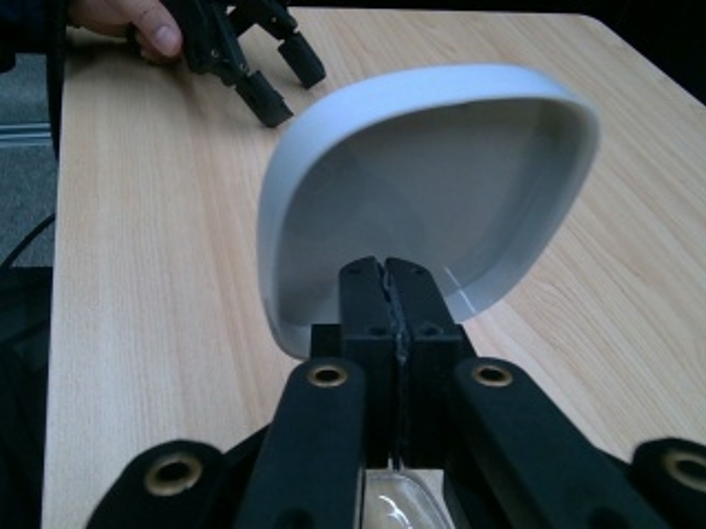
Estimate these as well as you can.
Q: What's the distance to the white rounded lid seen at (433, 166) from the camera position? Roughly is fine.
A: roughly 91 mm
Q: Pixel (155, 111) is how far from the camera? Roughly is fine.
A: roughly 345 mm
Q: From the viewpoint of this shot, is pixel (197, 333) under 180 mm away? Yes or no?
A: no
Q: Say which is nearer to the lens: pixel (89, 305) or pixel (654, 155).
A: pixel (89, 305)
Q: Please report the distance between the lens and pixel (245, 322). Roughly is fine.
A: roughly 252 mm
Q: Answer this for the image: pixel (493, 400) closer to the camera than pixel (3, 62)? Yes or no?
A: yes
